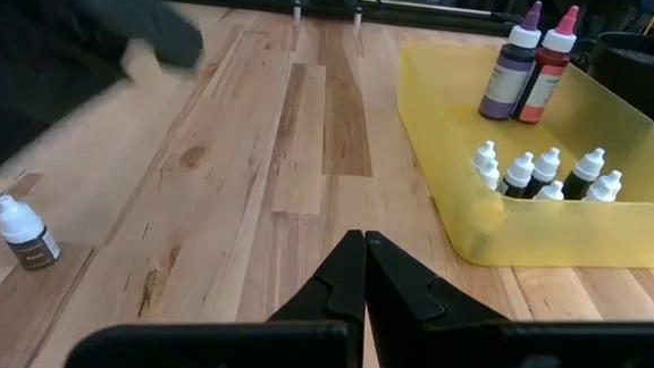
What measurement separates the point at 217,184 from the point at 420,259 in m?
0.163

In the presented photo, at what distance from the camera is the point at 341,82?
457 millimetres

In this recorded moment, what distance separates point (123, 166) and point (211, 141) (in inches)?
2.95

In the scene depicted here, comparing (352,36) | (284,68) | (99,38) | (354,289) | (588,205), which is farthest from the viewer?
(352,36)

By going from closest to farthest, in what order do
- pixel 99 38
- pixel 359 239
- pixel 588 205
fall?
pixel 359 239 < pixel 99 38 < pixel 588 205

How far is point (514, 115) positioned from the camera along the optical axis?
42.0 cm

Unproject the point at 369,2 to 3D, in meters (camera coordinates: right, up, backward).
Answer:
(0.079, 0.335, -0.674)

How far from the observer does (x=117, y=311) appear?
0.200m

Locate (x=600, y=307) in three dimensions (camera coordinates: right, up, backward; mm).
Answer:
(175, -79, -232)

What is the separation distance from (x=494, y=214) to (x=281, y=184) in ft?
0.518

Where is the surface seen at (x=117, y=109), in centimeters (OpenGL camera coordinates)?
(-20.5, 7.3, -35.7)

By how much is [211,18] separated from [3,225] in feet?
1.648

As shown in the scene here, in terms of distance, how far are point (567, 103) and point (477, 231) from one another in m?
0.250

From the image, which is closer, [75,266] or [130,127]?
[75,266]

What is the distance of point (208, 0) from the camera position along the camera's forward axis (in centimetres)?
65.6

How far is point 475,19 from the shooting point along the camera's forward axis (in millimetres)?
693

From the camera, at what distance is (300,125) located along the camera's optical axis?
1.207 feet

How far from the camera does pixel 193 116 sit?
1.187ft

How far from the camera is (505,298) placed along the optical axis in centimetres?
23.1

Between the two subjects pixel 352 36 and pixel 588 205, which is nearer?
pixel 588 205

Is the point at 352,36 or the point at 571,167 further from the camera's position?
the point at 352,36

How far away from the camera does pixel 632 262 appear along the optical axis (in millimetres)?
254

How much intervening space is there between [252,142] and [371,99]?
163mm
